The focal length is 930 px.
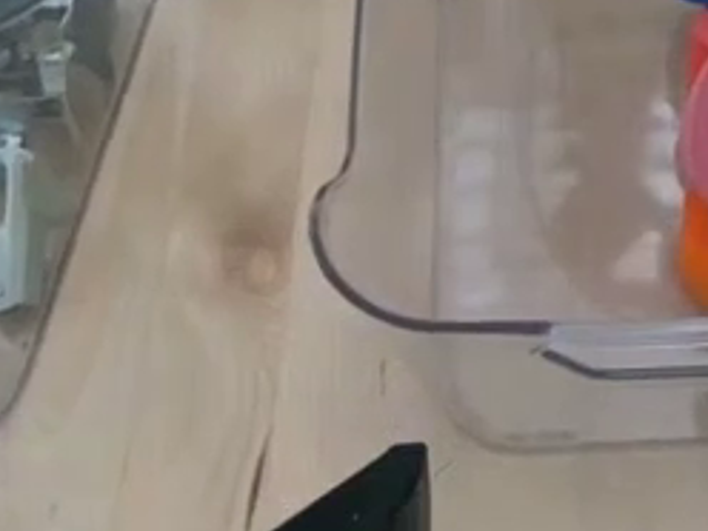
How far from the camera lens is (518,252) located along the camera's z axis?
0.305 meters

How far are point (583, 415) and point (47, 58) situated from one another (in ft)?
0.710

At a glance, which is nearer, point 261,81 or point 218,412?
point 218,412

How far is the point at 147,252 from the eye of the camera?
341 mm

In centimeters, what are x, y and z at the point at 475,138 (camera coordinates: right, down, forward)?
(4.4, -4.5, 33.3)

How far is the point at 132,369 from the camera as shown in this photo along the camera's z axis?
0.318 meters

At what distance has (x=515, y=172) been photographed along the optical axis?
0.321m

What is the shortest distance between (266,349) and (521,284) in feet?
0.280

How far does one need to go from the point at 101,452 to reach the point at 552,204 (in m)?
0.166

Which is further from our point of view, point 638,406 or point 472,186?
point 472,186

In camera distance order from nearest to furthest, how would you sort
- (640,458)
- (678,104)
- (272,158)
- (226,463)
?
(640,458) < (226,463) < (678,104) < (272,158)

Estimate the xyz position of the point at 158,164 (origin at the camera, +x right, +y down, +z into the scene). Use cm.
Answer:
(-6.9, -3.6, 36.0)

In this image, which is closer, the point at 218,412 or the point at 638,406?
the point at 638,406

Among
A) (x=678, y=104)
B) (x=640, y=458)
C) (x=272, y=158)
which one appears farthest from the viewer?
(x=272, y=158)

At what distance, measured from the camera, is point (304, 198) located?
0.336 meters

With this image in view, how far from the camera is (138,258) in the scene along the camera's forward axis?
0.341m

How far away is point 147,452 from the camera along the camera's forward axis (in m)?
0.302

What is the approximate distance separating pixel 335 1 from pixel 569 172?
126 millimetres

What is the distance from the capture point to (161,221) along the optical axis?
347mm

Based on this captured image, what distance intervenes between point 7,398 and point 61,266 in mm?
50

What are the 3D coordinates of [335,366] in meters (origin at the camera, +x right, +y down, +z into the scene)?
(-0.005, 0.033, 0.301)

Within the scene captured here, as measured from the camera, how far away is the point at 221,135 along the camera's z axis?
1.178ft

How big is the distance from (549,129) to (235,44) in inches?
5.16
